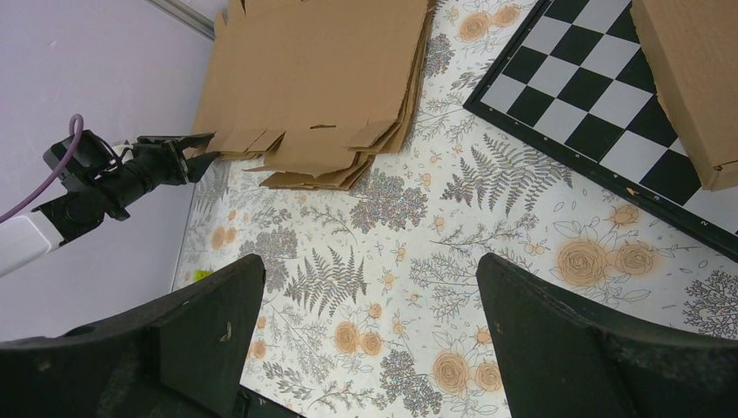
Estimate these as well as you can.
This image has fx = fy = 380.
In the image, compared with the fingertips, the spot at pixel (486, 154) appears higher.
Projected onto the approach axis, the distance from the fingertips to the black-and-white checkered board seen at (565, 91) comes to 10 inches.
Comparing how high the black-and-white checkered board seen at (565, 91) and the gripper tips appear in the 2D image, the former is higher.
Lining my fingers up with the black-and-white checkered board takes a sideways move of 7 inches right.
